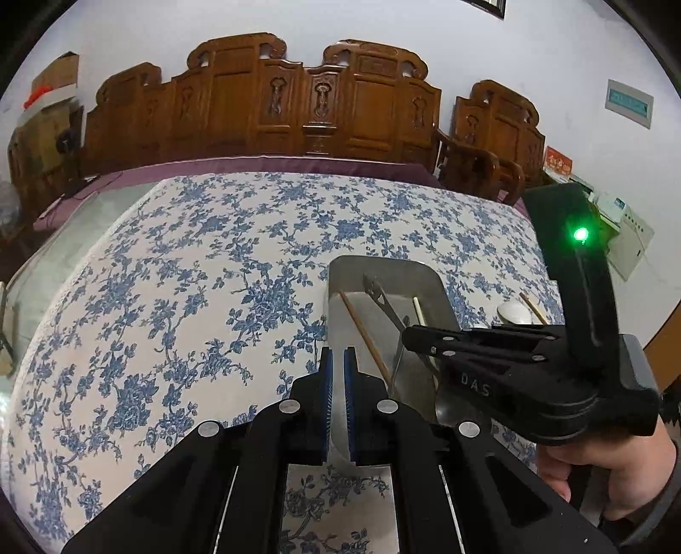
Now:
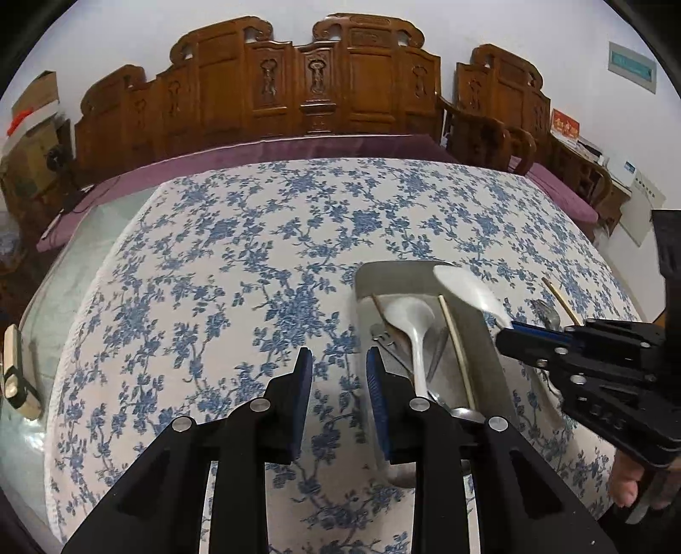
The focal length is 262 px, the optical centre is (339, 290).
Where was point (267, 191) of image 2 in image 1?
[260, 196]
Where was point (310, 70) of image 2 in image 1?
[316, 92]
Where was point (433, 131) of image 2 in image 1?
[427, 161]
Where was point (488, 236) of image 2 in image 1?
[468, 252]
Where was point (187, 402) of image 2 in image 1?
[154, 370]
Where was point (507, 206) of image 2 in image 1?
[490, 229]
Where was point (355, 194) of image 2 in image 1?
[342, 206]
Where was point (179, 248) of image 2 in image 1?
[171, 236]
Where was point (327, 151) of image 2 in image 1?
[323, 171]
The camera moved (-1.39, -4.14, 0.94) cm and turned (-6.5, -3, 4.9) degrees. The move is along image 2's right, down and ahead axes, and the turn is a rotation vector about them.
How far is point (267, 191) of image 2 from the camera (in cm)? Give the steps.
In image 1: (260, 196)
Lens distortion: too large to triangulate
Depth ≈ 46.6 cm
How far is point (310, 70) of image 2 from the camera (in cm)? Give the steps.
In image 1: (316, 92)
Lens distortion: too large to triangulate
Depth ≈ 87.0 cm
